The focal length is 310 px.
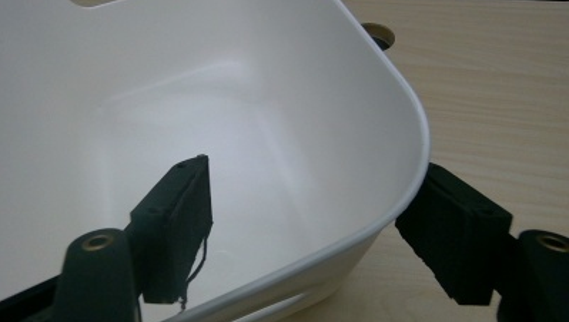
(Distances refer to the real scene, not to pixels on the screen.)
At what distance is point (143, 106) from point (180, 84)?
1.57 inches

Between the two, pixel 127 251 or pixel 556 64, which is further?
pixel 556 64

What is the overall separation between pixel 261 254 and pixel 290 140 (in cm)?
9.1

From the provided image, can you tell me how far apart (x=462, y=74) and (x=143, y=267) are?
32.3 centimetres

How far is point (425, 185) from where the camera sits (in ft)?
0.282

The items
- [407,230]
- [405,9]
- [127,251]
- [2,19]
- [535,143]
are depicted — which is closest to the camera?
[127,251]

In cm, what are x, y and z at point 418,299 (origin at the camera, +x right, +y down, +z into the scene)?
(8.5, 8.8, 19.7)

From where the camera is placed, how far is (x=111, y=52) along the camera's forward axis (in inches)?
10.64

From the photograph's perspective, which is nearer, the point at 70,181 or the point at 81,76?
the point at 70,181

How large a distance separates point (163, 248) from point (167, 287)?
0.41 inches

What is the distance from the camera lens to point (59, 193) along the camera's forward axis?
0.212m

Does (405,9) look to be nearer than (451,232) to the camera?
No

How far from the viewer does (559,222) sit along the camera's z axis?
0.219m

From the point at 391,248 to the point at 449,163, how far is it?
89 mm

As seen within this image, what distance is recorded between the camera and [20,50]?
0.710 ft

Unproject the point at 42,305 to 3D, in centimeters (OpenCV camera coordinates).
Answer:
(-4.8, 2.9, 6.0)

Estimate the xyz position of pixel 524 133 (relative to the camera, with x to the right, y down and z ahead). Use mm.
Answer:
(198, -23, 259)

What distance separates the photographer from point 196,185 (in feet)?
0.276

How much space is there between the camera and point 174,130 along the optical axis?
268 mm

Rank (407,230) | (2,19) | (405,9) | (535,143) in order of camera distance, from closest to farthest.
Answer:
(407,230)
(2,19)
(535,143)
(405,9)

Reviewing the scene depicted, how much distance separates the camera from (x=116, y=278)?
0.055 m

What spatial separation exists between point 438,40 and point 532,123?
12.2 centimetres

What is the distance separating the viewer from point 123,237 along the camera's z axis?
0.065 meters
